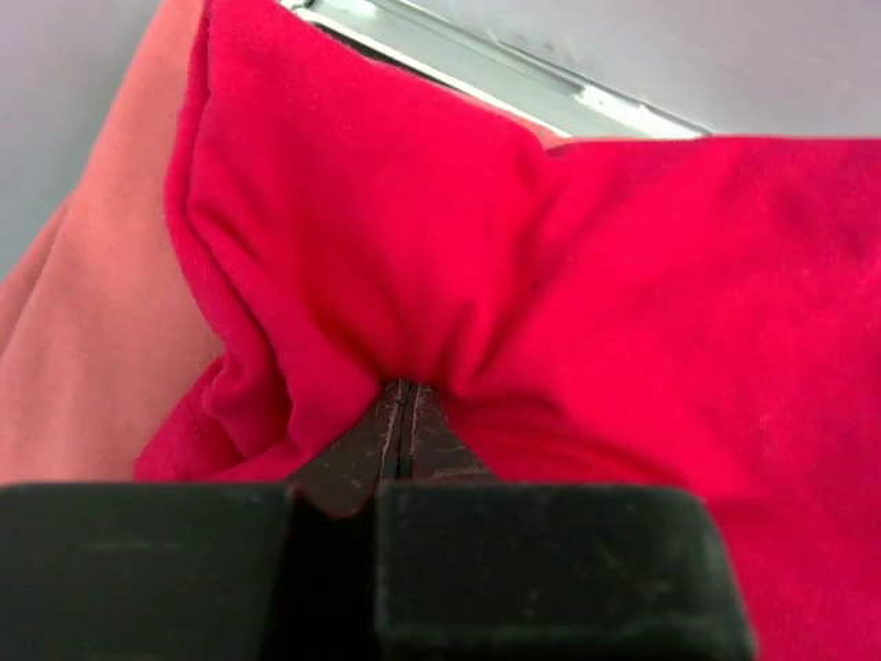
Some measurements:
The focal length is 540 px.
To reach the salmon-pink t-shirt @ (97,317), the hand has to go left.
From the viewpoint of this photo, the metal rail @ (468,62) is 23.0 cm away.
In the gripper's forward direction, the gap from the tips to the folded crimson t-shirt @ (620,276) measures 2.7 cm.
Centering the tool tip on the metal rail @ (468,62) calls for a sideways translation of 2.1 cm to the right.
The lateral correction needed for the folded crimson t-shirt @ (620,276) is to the right.
